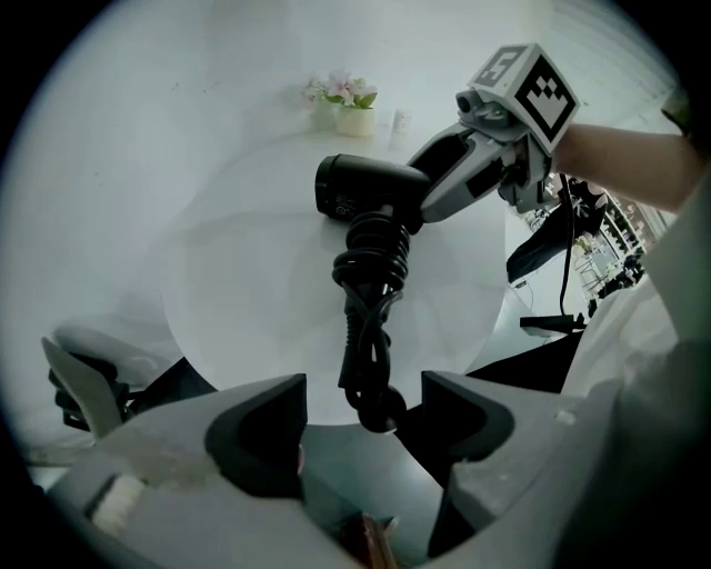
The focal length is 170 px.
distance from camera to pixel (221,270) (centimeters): 15
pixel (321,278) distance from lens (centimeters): 16
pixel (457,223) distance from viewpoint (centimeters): 22
